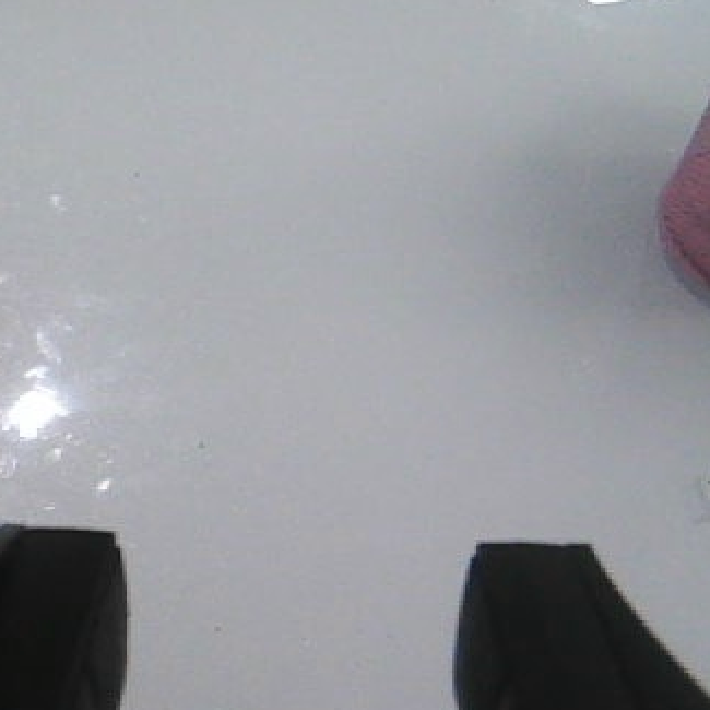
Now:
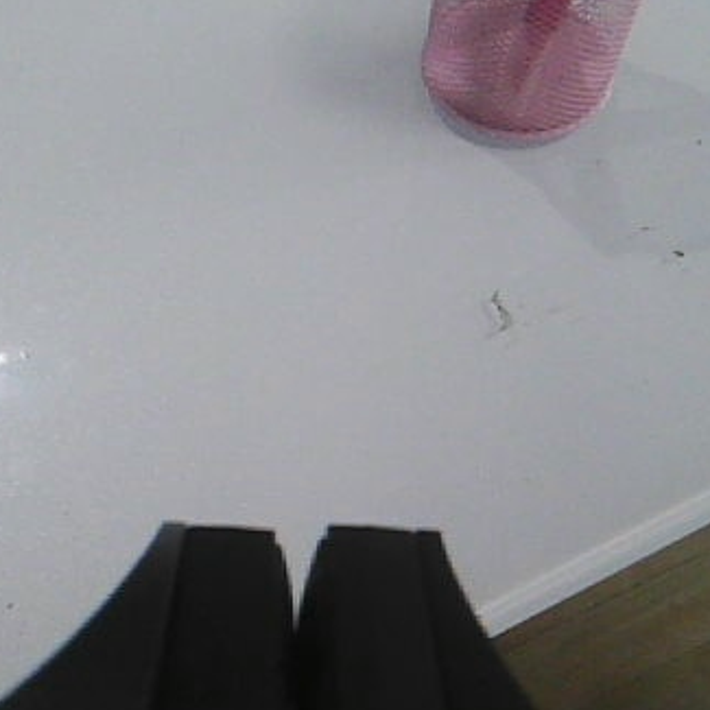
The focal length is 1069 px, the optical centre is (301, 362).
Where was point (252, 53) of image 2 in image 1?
[477, 165]
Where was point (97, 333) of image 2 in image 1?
[276, 434]
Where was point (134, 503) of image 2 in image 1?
[290, 631]
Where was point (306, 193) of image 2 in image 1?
[517, 324]
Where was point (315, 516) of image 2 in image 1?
hidden
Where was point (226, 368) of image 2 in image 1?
[407, 499]
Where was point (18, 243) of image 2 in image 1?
[209, 323]
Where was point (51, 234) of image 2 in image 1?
[243, 320]
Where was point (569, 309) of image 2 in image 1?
out of view
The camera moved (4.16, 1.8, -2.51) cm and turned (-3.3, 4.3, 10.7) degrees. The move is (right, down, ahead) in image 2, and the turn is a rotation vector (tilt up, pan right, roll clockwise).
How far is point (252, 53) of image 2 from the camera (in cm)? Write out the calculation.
Same point in image 1: (477, 165)
Lens distortion: small
With the camera's turn undone = (477, 165) rotated by (3.3, -4.3, -10.7) degrees = (352, 81)
Parallax in x = 352 - 252 = 100 px
Pixels from centre = 352 - 301 = 51 px
Depth = (focal length × move right - pixels from centre × move ahead) / parallax = (1069 × 4.16 - 51 × (-2.51)) / 100 = (4447.04 - (-128.01)) / 100 = 4575.05 / 100 = 45.8 cm
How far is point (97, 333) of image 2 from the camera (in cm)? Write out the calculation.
Same point in image 1: (276, 434)
Lens distortion: small
With the camera's turn undone = (276, 434) rotated by (3.3, -4.3, -10.7) degrees = (204, 384)
Parallax in x = 204 - 97 = 107 px
Pixels from centre = 204 - 301 = -97 px
Depth = (focal length × move right - pixels from centre × move ahead) / parallax = (1069 × 4.16 - (-97) × (-2.51)) / 107 = (4447.04 - 243.47) / 107 = 4203.57 / 107 = 39.3 cm
